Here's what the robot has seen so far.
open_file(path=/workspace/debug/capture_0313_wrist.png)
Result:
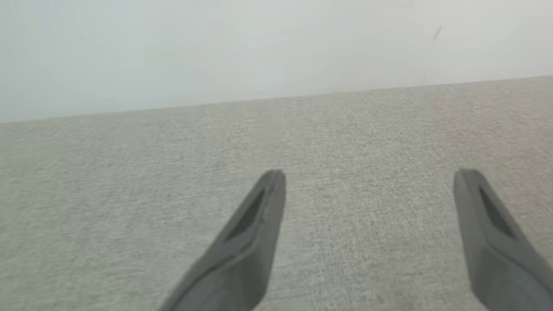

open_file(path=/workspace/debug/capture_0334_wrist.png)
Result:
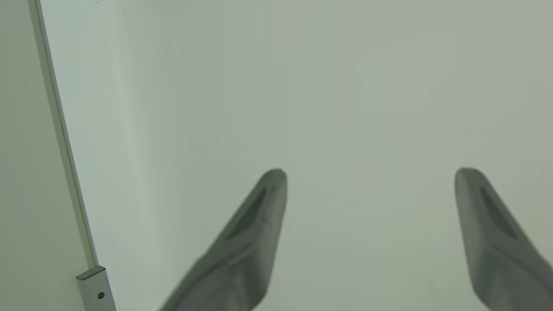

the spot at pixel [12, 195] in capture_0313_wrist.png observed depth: 9 inches
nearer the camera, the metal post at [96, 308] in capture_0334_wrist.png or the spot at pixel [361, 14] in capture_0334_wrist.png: the spot at pixel [361, 14] in capture_0334_wrist.png
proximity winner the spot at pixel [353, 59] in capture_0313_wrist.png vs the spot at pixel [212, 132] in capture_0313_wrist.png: the spot at pixel [212, 132] in capture_0313_wrist.png
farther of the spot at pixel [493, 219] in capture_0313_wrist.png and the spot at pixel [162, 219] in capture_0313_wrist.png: the spot at pixel [162, 219] in capture_0313_wrist.png
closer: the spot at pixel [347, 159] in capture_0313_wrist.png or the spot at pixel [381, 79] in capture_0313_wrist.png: the spot at pixel [347, 159] in capture_0313_wrist.png
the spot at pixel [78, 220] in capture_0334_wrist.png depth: 30 inches
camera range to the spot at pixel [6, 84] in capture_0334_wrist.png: 27 inches
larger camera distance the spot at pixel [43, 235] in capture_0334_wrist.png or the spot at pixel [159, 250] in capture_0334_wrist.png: the spot at pixel [159, 250] in capture_0334_wrist.png
